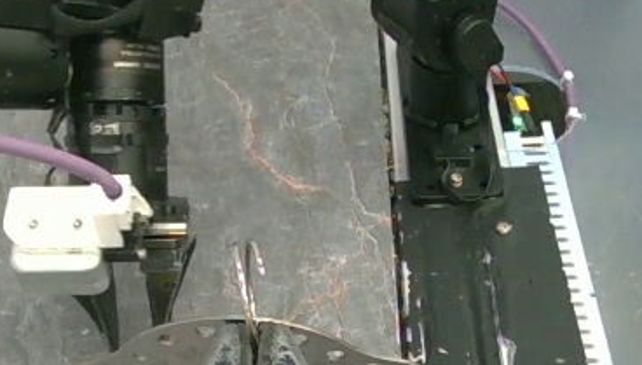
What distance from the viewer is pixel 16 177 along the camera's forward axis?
638mm

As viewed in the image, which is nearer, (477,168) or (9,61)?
(9,61)

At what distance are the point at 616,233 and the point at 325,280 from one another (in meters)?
0.21

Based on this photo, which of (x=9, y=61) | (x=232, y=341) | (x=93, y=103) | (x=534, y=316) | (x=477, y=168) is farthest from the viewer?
(x=477, y=168)

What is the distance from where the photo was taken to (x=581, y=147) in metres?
0.61

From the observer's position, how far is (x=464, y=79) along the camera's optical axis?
1.895 ft

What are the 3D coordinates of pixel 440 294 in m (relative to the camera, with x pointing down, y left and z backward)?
(0.079, -0.082, -0.530)

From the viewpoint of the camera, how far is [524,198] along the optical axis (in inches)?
22.84

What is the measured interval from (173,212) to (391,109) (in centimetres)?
30.4

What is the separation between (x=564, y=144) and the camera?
0.62 meters

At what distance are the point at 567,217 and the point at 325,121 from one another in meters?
0.21

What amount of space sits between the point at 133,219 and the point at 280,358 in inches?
9.92

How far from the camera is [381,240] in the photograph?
56.7 centimetres

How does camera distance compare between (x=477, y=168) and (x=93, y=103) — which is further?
(x=477, y=168)

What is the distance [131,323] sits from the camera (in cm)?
50.4

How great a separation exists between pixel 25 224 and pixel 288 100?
374 mm

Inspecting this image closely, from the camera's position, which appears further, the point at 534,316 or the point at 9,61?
the point at 534,316

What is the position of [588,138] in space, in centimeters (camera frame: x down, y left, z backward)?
(-3.3, -21.1, -62.0)

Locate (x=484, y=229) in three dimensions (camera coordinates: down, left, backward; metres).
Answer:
(0.036, -0.118, -0.564)

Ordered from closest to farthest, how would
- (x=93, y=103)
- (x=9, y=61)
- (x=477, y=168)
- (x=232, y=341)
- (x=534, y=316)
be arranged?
(x=232, y=341) < (x=9, y=61) < (x=93, y=103) < (x=534, y=316) < (x=477, y=168)

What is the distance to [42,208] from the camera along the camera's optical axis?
0.34m

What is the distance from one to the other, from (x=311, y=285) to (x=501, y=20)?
1.118 feet

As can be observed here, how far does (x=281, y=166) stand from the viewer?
625 mm
